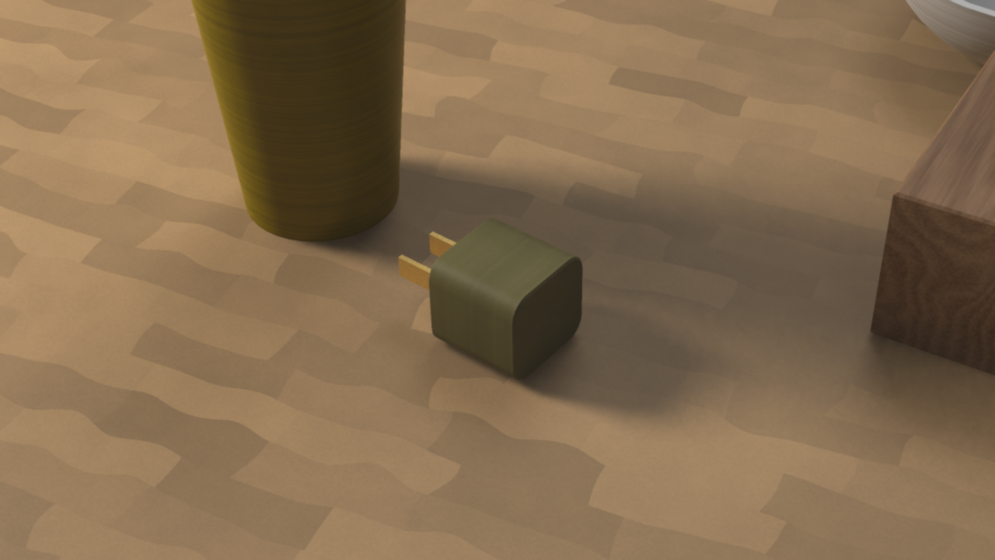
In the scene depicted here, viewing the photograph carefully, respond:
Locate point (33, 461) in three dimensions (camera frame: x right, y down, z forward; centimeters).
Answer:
(-11.4, 4.5, 39.4)

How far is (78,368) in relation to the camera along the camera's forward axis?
0.420m

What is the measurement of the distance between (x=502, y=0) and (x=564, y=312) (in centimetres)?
18.6

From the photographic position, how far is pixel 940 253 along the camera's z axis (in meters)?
0.398

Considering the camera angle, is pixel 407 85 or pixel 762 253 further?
pixel 407 85

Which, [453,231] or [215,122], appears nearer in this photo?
[453,231]

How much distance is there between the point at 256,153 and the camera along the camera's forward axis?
1.451 feet

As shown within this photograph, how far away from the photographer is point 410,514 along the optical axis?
37.8cm

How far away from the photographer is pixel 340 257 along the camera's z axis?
45.4 centimetres

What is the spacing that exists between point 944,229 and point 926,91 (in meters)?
0.134

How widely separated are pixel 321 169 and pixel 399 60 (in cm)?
3.7

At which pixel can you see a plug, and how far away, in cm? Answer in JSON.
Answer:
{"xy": [501, 295], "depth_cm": 39.8}

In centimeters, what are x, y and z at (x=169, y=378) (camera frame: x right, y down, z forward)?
(-8.5, 2.6, 41.6)

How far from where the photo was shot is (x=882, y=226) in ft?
1.510

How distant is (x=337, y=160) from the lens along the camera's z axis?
0.441m

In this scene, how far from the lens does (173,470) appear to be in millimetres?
390

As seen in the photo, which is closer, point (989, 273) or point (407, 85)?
point (989, 273)

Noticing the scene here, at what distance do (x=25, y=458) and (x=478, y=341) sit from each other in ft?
0.381
